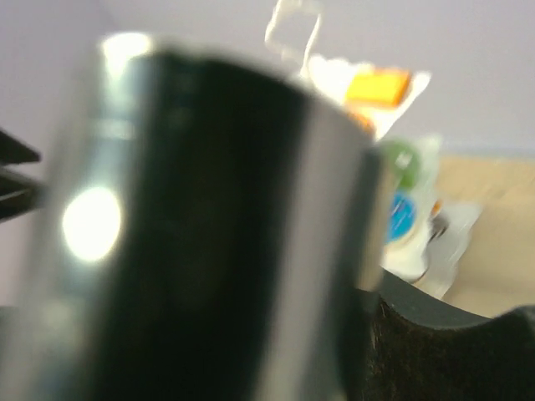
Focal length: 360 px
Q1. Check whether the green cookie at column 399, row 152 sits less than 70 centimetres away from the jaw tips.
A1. Yes

